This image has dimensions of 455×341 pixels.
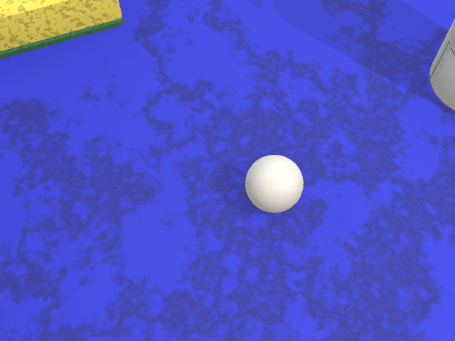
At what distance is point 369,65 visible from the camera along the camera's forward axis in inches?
14.85

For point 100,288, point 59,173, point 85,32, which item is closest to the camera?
point 100,288

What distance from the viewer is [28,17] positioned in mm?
358

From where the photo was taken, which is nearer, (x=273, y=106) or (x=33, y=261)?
(x=33, y=261)

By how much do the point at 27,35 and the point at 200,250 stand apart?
177mm

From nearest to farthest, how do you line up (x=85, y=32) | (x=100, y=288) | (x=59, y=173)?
(x=100, y=288) < (x=59, y=173) < (x=85, y=32)

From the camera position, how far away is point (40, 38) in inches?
14.83

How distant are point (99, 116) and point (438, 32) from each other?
22.6cm

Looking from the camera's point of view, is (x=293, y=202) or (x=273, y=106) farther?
(x=273, y=106)

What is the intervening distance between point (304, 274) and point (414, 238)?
2.57 inches

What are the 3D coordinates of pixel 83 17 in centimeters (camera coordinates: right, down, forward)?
(-9.1, -9.7, 37.3)

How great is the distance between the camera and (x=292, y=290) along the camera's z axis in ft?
1.026

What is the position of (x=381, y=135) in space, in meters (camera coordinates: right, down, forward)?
(0.093, -0.021, 0.354)

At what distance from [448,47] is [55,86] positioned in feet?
0.780

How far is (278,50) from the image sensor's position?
15.09 inches

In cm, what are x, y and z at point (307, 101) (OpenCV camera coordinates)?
(5.0, -4.3, 36.6)

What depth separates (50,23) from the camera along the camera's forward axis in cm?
36.9

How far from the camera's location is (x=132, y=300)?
311 millimetres

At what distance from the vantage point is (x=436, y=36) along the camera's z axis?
38.7 cm

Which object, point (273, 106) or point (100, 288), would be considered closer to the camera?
point (100, 288)

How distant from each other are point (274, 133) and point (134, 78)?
96 mm

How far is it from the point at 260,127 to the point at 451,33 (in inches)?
4.74

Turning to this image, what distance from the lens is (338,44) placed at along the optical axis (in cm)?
38.5
